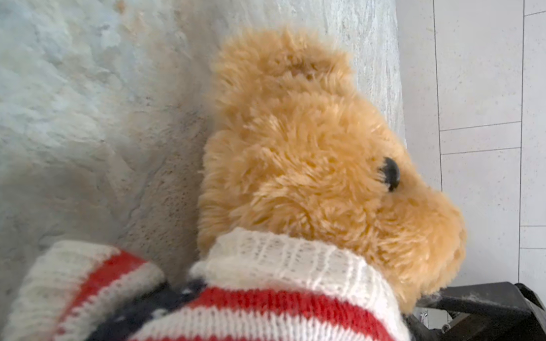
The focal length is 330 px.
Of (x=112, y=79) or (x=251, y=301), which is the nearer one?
(x=251, y=301)

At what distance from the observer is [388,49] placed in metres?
0.442

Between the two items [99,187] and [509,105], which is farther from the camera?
[509,105]

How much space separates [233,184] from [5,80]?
64 mm

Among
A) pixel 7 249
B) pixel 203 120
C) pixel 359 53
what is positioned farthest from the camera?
pixel 359 53

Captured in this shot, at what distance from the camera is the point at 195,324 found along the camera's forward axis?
0.071 m

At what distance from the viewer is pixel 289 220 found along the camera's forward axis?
0.343 ft

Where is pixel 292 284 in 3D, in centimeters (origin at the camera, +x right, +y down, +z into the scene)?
(0.5, 2.6, 7.8)

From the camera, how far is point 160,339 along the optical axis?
7.0cm

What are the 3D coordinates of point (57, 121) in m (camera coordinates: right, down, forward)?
(-0.063, -0.013, 0.117)

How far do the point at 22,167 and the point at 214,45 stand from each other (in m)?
0.096

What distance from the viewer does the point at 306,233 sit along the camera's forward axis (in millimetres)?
102

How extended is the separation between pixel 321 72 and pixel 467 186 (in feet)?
1.637

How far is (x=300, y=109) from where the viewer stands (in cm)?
12.0

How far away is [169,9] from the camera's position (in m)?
0.156

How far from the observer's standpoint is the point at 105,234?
12.3cm

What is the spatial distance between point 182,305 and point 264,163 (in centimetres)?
5.1

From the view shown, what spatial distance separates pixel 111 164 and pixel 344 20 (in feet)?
0.836

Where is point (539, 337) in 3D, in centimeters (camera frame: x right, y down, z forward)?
(13.0, 7.6, 13.2)

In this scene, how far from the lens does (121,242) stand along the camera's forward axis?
128 millimetres

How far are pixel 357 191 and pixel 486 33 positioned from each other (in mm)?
508

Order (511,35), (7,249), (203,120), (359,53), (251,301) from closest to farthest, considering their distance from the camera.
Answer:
(251,301), (7,249), (203,120), (359,53), (511,35)

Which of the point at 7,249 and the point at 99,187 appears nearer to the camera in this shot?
the point at 7,249
